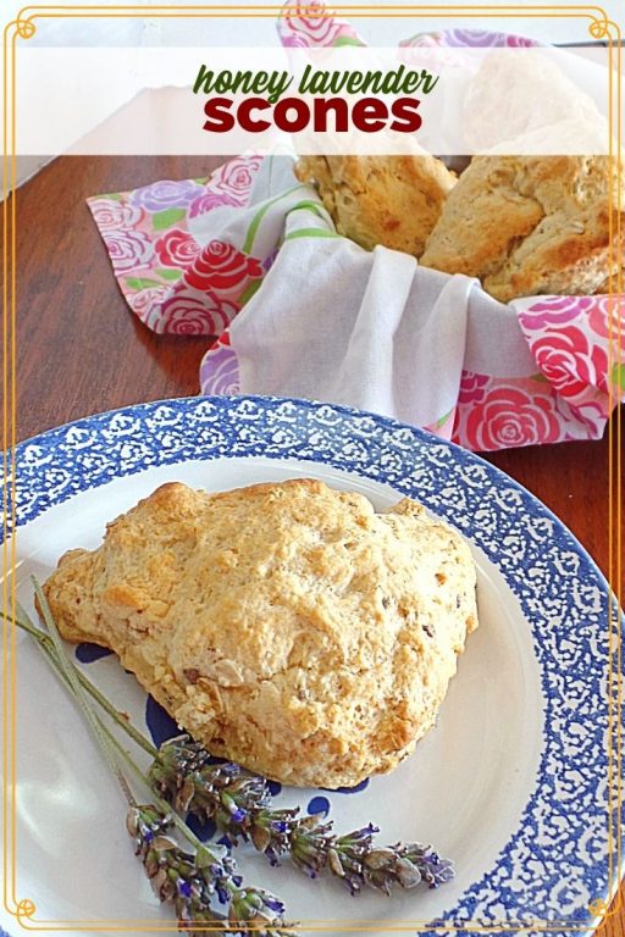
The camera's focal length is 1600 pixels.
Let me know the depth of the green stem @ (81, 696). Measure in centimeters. 40.9
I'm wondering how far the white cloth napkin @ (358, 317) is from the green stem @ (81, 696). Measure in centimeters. 18.6
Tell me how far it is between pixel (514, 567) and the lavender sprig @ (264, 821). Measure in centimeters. 11.7
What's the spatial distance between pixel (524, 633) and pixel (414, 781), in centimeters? 5.7
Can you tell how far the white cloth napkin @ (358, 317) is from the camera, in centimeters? 53.9
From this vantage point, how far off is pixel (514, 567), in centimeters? 45.6
